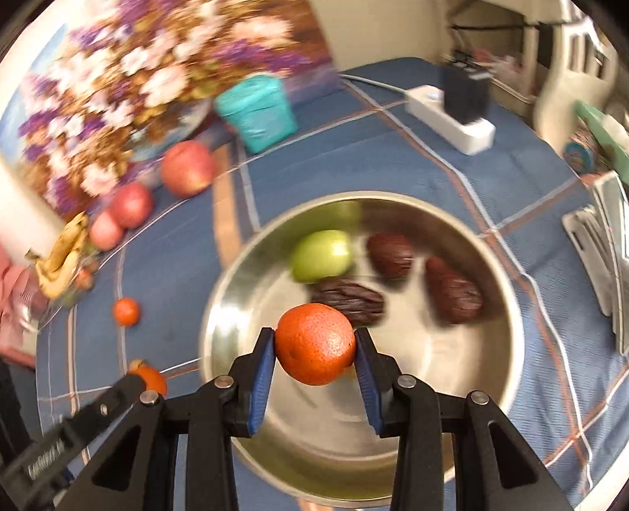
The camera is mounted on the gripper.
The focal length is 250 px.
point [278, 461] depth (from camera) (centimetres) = 13
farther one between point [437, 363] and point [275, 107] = point [275, 107]
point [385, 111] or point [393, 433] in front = point [393, 433]
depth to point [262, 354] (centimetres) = 9
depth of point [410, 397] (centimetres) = 7
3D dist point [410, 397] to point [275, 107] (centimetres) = 31
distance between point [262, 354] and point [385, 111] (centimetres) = 32
